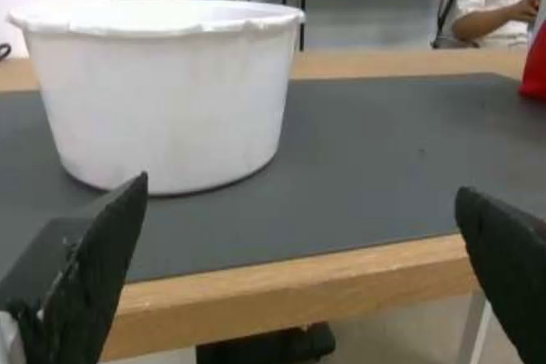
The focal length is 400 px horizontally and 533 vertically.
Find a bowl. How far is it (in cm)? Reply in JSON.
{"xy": [158, 95], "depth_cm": 26.6}
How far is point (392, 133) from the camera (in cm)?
44.0
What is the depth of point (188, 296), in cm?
22.3
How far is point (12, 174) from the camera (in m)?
0.324
